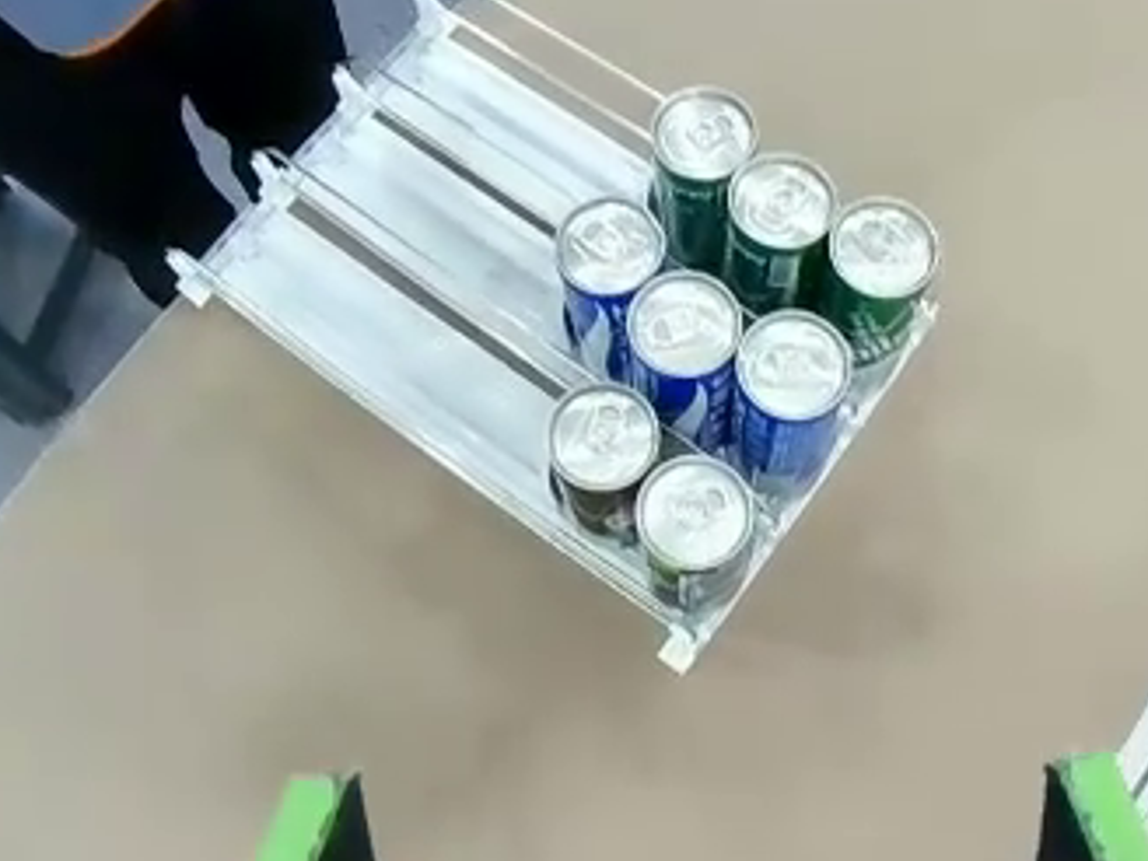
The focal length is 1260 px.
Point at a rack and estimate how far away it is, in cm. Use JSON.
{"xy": [390, 257], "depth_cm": 72.6}
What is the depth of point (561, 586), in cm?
66.9
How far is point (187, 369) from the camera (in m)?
0.708
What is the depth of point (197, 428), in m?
0.696
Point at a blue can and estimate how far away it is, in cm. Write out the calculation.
Pixel: (792, 362)
Edge pixels: (740, 402), (841, 402)
Apparent span = 841 - 740 = 101 px
Physical span ≈ 4.5 cm
Depth = focal length · physical span / apparent span = 1260 · 4.5 / 101 = 56.1 cm
